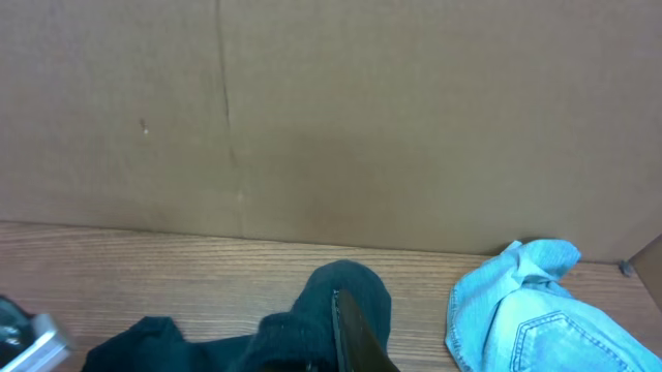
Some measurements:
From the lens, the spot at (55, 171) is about 44 cm away.
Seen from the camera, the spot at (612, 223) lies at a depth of 50 cm.
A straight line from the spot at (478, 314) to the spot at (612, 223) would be 26 cm long.
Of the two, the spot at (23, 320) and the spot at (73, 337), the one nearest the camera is the spot at (23, 320).
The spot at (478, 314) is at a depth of 46 cm.
